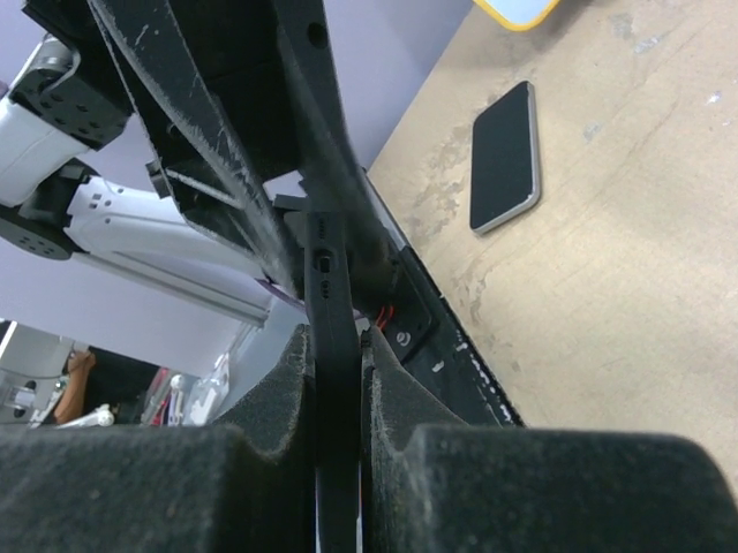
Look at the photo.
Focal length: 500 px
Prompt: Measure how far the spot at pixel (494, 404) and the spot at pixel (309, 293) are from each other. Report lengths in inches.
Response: Best guess: 10.7 inches.

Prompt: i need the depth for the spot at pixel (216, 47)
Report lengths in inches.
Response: 6.7 inches, roughly.

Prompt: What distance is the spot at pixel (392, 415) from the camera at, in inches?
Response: Somewhere near 3.2 inches.

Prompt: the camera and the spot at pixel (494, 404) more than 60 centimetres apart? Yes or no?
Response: no

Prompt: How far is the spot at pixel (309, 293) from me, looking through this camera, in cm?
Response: I'd estimate 12.8 centimetres.

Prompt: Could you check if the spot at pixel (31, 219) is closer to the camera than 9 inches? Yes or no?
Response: no

